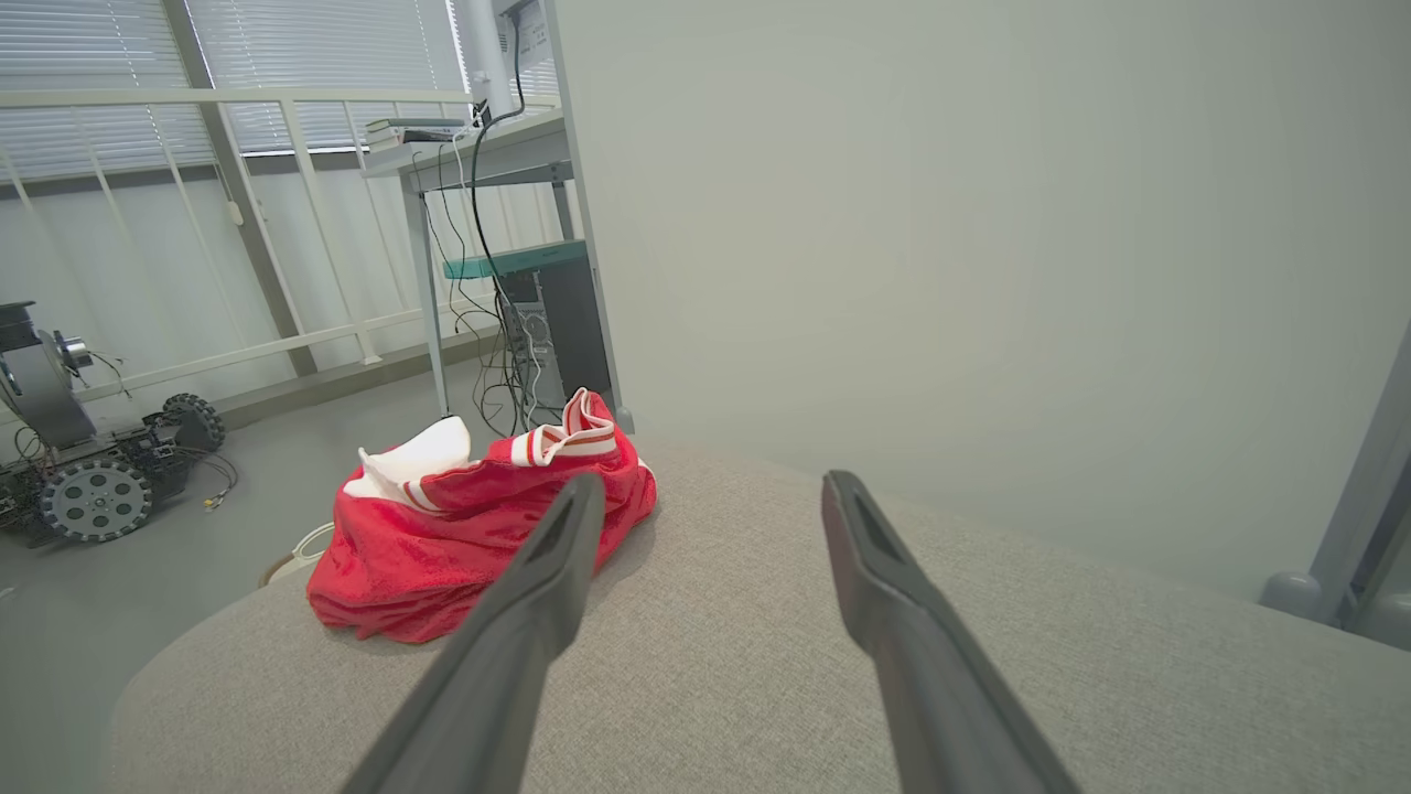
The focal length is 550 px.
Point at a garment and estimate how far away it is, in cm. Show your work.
Position in the image: (464, 542)
Edges: (310, 578), (636, 451)
Span in the image = sqrt((636 - 310)^2 + (578 - 451)^2) = 350 px
Actual span ≈ 21.4 cm
Depth = focal length * actual span / span in the image = 550 * 21.4 / 350 = 33.6 cm
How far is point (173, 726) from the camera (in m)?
0.28
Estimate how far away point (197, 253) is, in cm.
174.6
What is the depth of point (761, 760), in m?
0.23
